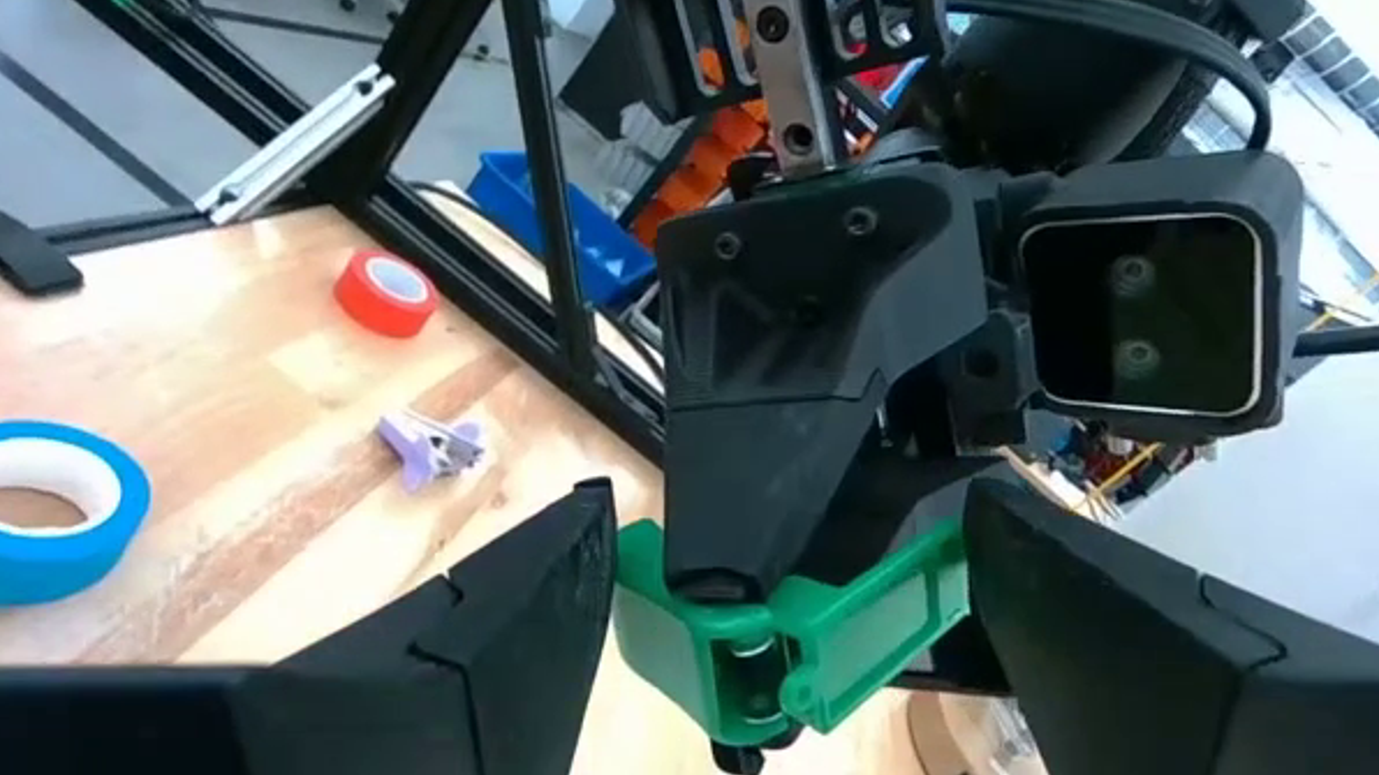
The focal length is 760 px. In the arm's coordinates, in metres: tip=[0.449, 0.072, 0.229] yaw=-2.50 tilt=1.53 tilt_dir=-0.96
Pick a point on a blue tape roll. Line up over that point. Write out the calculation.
Blue tape roll: at (35, 563)
Spot straight below the gripper: (788, 513)
Error right in the picture ≈ -0.120 m
Error up in the picture ≈ 0.096 m, after correcting for the viewing angle (in raw pixels, the point is below the landing spot)
Picture right, in the arm's axes = (cos(yaw), sin(yaw)) = (cos(-2.50), sin(-2.50)) = (-0.801, -0.598)
Picture up, in the arm's axes = (-sin(yaw), cos(yaw)) = (0.598, -0.801)
Move = error right × picture right + error up × picture up = -0.120 × (-0.801, -0.598) + 0.096 × (0.598, -0.801) = (0.154, -0.005) m
Goal = tip + move = (0.449, 0.072) + (0.154, -0.005) = (0.603, 0.067) m
Distance to move = √(0.154² + (-0.005)²) = 0.154 m
Lined up already (within 0.02 m)? 0.154 ≥ 0.02, so no
